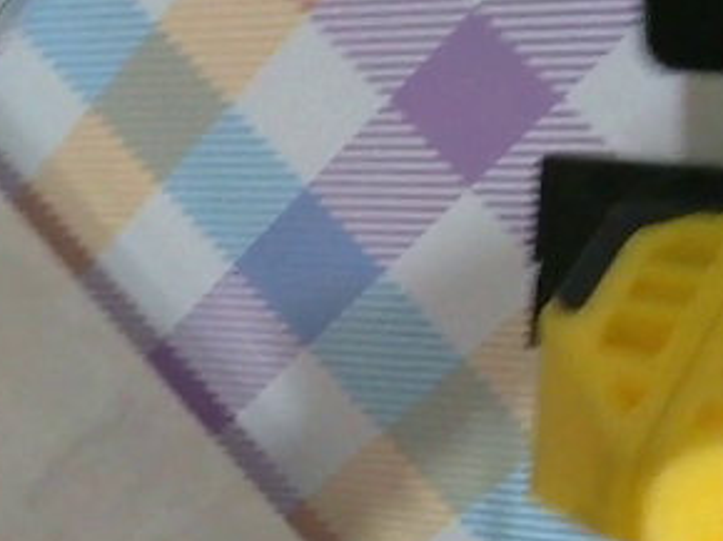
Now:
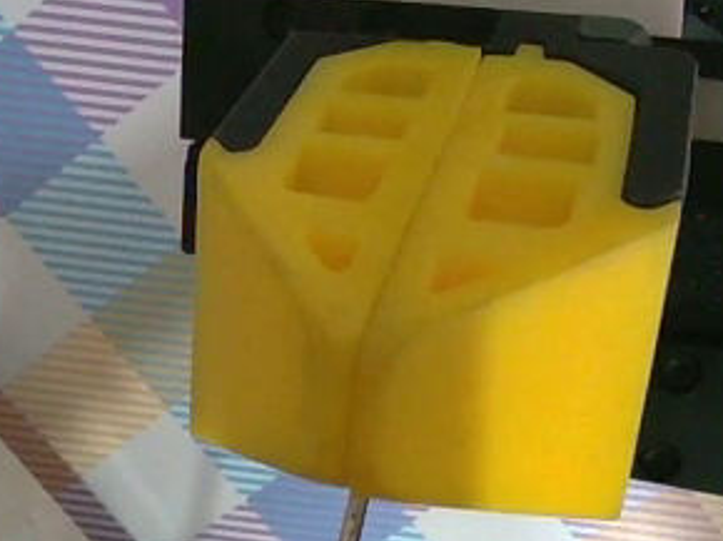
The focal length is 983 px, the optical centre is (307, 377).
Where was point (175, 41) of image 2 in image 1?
[447, 182]
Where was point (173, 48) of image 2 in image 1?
[445, 188]
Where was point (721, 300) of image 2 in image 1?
moved
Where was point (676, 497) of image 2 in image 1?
out of view
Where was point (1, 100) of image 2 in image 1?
[299, 248]
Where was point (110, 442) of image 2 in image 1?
out of view
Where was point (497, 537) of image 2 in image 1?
out of view
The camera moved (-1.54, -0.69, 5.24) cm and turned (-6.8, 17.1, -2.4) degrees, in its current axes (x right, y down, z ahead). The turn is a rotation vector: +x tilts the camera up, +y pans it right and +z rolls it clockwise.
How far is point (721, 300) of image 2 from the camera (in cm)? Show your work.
In image 1: it moved, so can't triangulate
Depth by eye ~ 15.0 cm
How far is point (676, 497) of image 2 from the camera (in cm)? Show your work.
In image 1: out of view, so can't triangulate
Depth by eye ~ 70.5 cm
